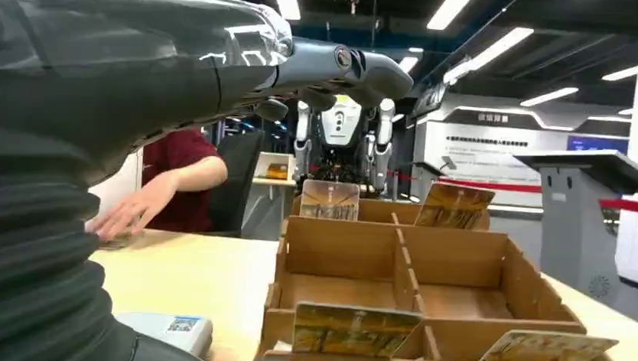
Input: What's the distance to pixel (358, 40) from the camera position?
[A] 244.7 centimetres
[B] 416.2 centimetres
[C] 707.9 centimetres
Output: B
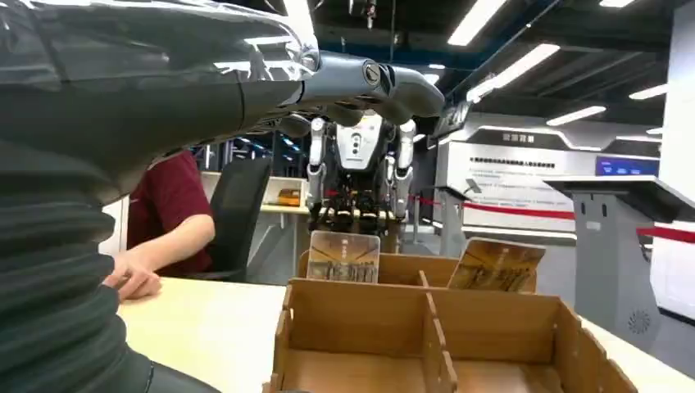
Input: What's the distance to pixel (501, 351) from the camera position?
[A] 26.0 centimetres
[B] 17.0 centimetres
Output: A
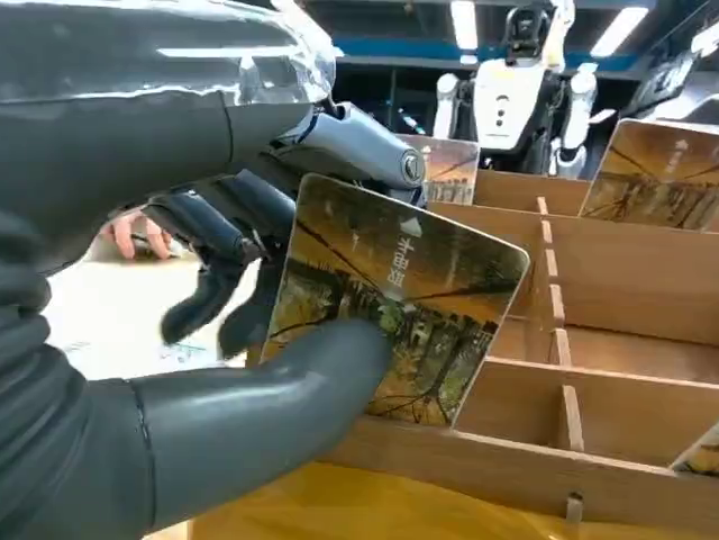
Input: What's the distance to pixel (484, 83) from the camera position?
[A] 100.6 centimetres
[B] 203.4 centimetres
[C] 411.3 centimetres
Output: B
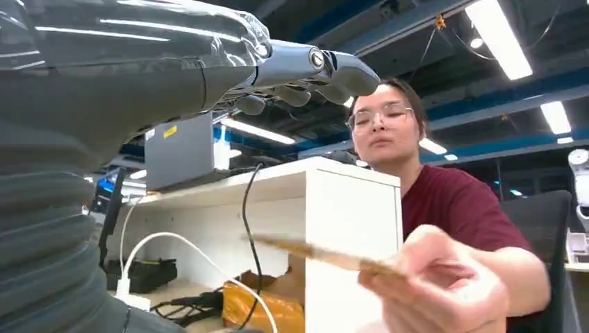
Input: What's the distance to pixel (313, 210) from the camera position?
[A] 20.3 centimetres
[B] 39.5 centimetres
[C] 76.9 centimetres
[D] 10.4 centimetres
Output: B
